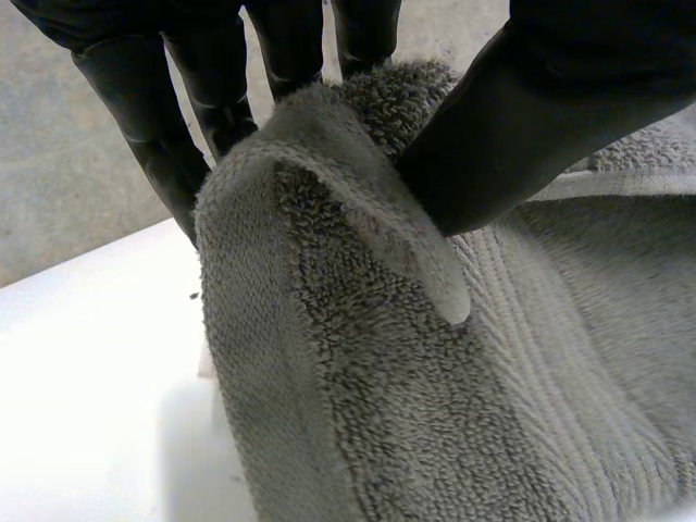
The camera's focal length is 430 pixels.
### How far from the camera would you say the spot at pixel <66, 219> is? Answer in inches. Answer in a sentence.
The distance between the lens and the spot at pixel <66, 219> is 20.3 in.

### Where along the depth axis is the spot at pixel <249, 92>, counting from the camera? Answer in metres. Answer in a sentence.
The estimated depth of the spot at pixel <249, 92> from the camera is 0.564 m.

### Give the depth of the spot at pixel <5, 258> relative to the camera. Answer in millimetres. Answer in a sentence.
Measured from the camera, the spot at pixel <5, 258> is 501 mm away.

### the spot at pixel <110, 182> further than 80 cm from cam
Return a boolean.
false

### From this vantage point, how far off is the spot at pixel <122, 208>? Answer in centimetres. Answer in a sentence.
The range from the camera to the spot at pixel <122, 208> is 54.0 cm.

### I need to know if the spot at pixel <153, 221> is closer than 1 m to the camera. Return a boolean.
true

